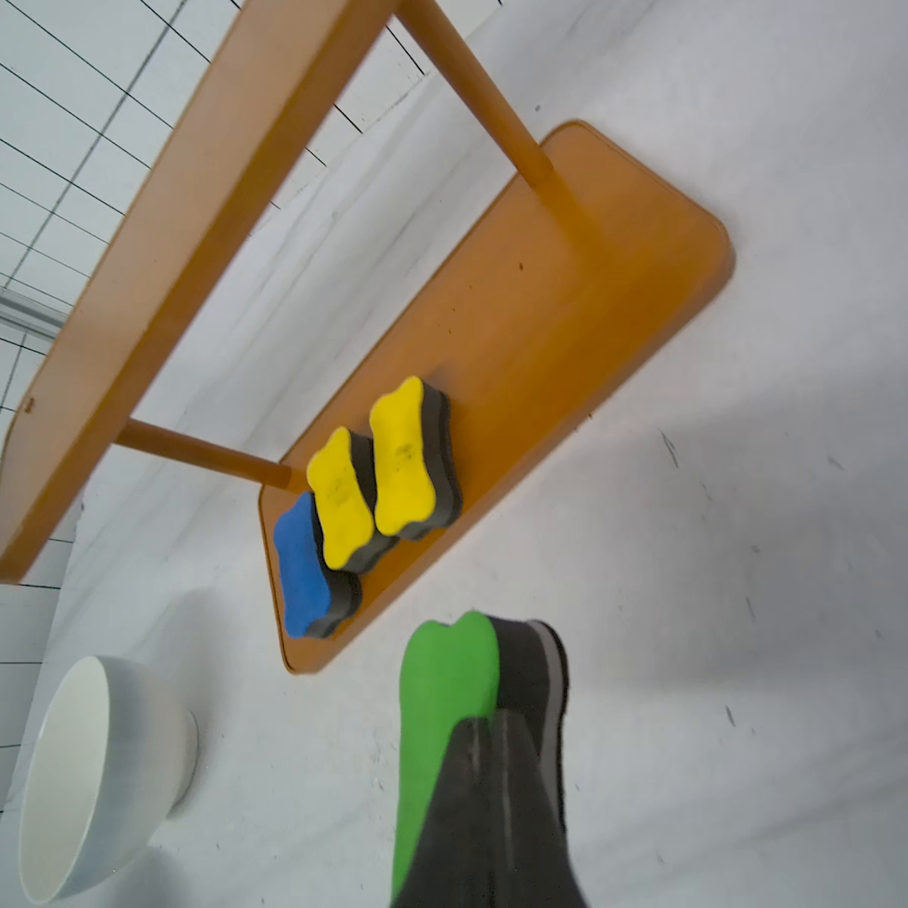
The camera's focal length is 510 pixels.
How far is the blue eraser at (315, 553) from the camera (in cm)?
25.7
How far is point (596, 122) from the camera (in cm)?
26.9
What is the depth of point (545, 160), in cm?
26.2
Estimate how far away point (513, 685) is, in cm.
9.5
